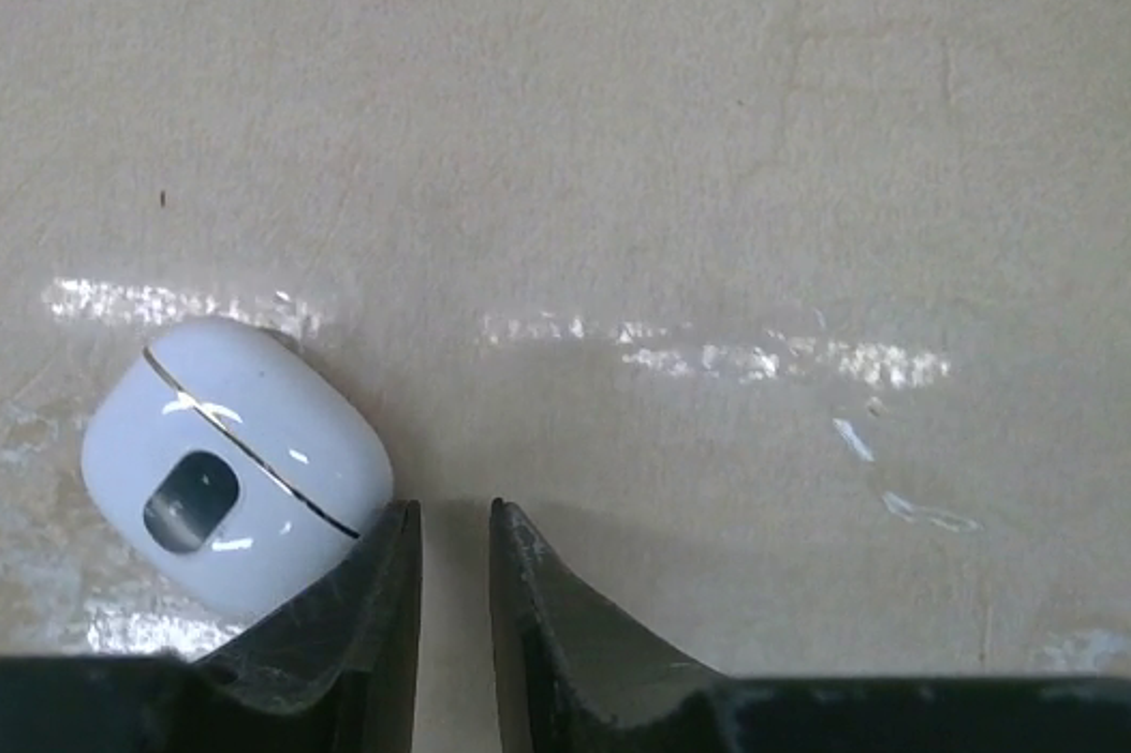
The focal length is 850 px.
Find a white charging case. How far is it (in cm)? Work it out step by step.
Pixel: (232, 464)
Edges: (150, 561), (314, 374)
Size in pixels = sqrt((314 - 150)^2 + (561 - 374)^2) = 249 px
Real size: about 4.3 cm
Depth = focal length * real size / size in pixels = 850 * 4.3 / 249 = 14.7 cm
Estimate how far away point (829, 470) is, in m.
0.156
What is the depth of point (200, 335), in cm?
14.7
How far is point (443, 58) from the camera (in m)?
0.160
